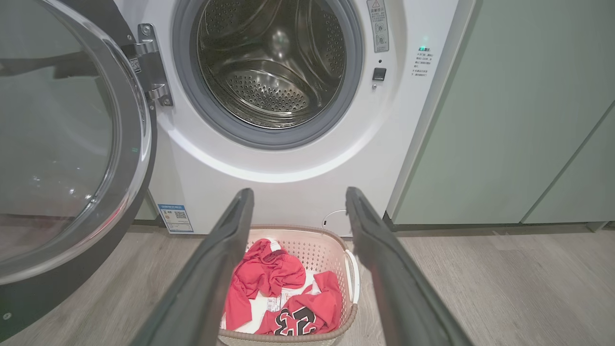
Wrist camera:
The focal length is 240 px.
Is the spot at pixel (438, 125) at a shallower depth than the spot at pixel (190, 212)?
Yes
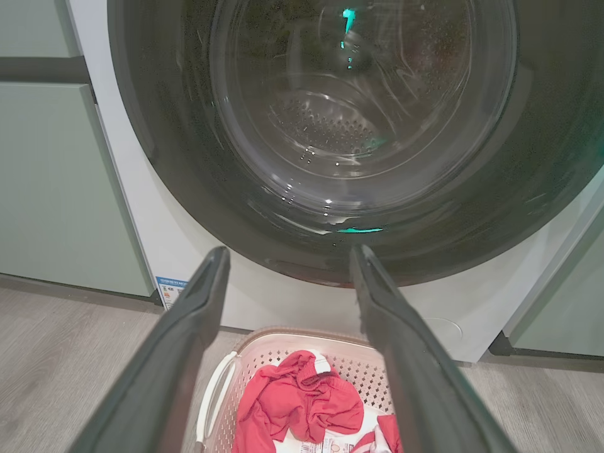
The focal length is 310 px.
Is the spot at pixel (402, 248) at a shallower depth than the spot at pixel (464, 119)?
No
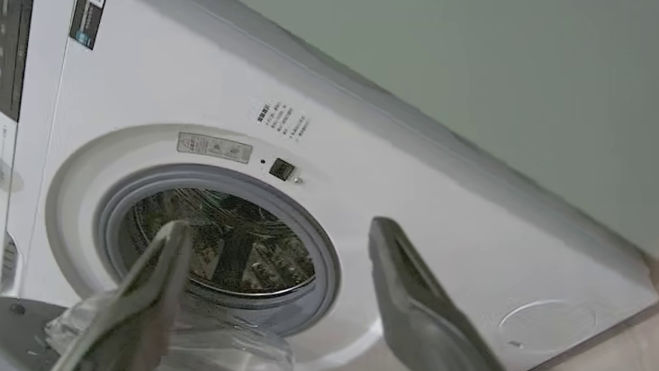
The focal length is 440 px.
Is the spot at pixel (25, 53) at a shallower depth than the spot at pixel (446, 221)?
Yes
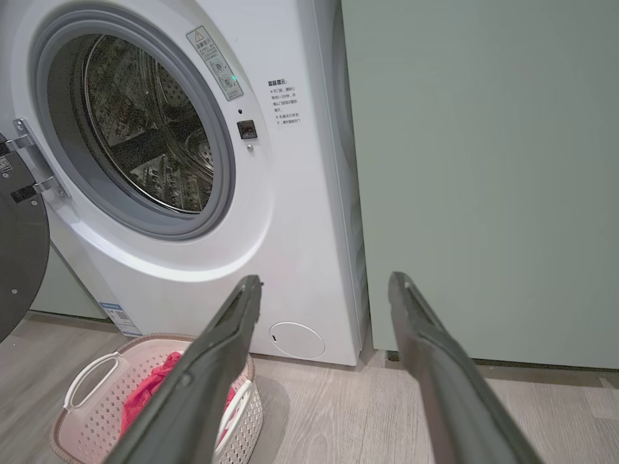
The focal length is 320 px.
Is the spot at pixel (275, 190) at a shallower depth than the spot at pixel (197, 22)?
No
